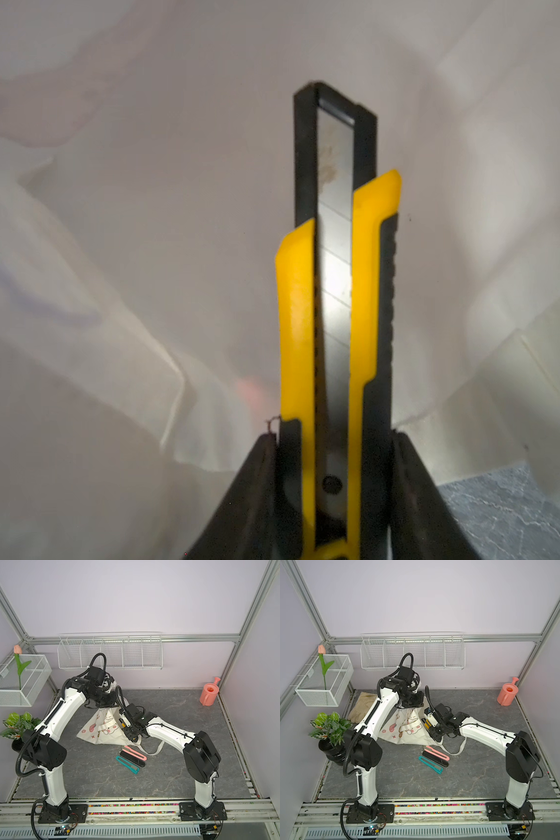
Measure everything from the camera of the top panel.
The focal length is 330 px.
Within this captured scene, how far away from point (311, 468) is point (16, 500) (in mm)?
228

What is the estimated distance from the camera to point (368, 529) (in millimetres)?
81

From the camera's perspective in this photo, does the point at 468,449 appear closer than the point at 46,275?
Yes

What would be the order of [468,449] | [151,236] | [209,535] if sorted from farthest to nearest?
1. [151,236]
2. [468,449]
3. [209,535]

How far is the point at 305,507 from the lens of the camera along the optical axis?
0.270ft

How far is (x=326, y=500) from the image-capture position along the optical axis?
0.271ft

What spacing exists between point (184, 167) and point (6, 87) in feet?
0.413

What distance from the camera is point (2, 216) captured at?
0.231 metres

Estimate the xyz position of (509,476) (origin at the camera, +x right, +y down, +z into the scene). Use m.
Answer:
(0.130, 0.104, 0.174)

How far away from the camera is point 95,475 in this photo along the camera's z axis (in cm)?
21.6

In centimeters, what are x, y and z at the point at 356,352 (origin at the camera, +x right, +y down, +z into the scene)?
(1.9, 1.6, 7.8)

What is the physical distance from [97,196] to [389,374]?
209 mm

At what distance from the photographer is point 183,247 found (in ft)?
0.689

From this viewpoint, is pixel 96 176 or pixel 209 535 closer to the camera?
pixel 209 535

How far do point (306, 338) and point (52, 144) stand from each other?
0.746ft

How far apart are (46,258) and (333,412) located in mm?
215

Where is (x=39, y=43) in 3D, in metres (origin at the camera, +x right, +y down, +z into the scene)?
(-0.151, -0.141, 0.230)

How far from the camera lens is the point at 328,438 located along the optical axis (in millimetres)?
81

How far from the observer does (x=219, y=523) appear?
67mm

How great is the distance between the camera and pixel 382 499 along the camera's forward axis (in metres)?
0.081

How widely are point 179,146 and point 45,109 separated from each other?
0.294ft

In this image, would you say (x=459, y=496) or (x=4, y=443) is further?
(x=4, y=443)

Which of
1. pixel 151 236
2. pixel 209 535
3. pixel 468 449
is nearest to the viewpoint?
pixel 209 535
